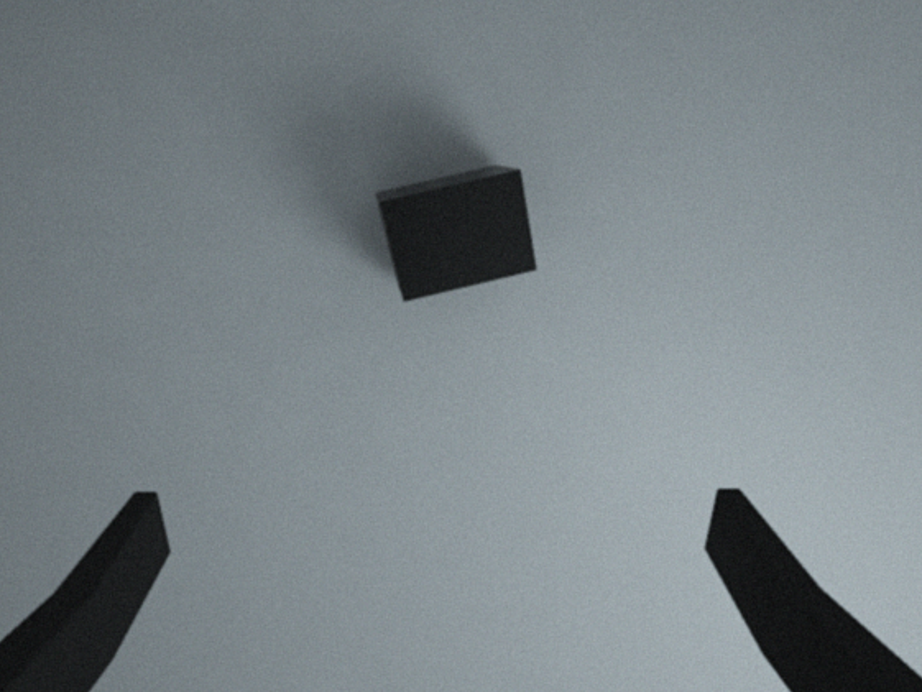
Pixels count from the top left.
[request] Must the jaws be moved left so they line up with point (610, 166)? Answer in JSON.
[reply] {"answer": false}
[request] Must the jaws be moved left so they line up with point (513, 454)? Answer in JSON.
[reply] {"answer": false}
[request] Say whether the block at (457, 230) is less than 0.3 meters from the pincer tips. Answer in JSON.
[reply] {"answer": true}
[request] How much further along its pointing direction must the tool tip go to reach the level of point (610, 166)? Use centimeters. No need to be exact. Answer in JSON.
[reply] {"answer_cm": 26}
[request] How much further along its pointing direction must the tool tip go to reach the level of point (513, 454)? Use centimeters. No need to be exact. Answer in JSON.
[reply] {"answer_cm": 23}
